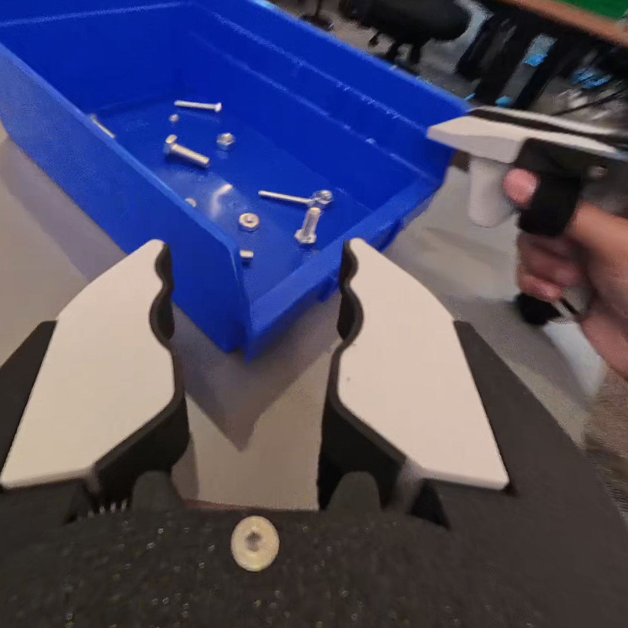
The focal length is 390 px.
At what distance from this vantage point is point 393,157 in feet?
0.976

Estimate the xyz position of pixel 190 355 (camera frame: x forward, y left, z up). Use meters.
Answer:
(0.217, 0.072, -0.022)

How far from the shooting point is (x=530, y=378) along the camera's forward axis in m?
0.277

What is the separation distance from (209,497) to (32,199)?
0.231 meters

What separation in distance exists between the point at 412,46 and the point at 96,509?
2257mm

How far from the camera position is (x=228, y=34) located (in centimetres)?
32.1

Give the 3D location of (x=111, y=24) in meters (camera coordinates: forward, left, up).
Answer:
(0.281, 0.169, 0.242)

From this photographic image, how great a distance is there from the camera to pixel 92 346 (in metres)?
0.078

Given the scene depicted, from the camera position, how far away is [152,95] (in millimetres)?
349

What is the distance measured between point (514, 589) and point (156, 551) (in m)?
0.042

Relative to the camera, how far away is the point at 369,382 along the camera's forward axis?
7.9 centimetres

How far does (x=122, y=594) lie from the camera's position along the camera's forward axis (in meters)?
0.046

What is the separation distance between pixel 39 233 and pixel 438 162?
279 millimetres

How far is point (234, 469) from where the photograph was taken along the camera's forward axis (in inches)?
7.60

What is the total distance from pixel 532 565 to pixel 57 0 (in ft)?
1.273

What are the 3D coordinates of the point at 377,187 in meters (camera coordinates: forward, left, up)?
(0.318, -0.049, 0.105)

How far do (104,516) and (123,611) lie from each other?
0.011 m

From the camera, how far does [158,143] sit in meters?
0.310
